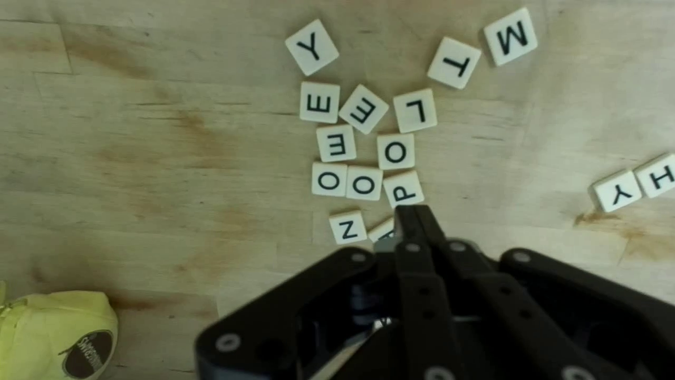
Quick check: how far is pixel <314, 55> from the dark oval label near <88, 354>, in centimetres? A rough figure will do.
It comes to 23 cm.
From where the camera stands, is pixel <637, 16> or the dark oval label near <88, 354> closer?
Should be pixel <637, 16>.
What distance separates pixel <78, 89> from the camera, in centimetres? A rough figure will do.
20 cm, roughly.
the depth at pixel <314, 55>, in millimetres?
That's 179 mm.
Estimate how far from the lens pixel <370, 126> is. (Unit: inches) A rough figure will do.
Depth: 8 in.
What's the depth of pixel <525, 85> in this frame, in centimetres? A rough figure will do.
Around 18 cm.
